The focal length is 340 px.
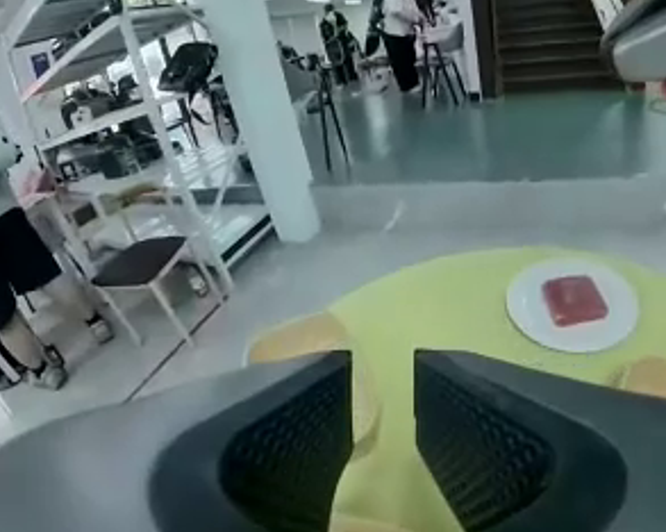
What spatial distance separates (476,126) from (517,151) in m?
0.63

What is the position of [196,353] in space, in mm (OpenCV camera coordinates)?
(-623, 411, 1587)

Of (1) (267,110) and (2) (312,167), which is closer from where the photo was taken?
(1) (267,110)

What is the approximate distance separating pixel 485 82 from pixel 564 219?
1.99m

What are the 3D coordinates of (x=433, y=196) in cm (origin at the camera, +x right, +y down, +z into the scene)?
(52.3, -35.6, 171.8)

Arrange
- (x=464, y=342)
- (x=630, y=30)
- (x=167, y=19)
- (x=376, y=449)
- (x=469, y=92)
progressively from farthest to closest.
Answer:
(x=469, y=92) > (x=167, y=19) > (x=464, y=342) > (x=376, y=449) > (x=630, y=30)

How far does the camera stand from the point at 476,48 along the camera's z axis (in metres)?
2.53

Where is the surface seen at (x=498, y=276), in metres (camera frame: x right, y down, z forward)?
(0.220, 0.020, 0.431)

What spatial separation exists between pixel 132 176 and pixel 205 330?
1071 millimetres

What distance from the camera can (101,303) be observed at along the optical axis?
82.94 inches

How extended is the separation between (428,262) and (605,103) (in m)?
2.82

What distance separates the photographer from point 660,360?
0.22 m

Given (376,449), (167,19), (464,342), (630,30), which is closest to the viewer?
(630,30)

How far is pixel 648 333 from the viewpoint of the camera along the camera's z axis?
0.922 feet

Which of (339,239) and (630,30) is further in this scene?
(339,239)

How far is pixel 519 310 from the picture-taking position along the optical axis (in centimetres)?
36.5

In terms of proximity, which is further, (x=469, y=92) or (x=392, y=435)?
(x=469, y=92)

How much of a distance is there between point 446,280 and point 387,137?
88.56 inches

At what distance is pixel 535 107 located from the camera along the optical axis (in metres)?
2.29

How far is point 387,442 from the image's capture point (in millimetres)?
316

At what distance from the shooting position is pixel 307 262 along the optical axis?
76.27 inches

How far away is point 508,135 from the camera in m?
1.95

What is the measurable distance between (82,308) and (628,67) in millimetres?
2196
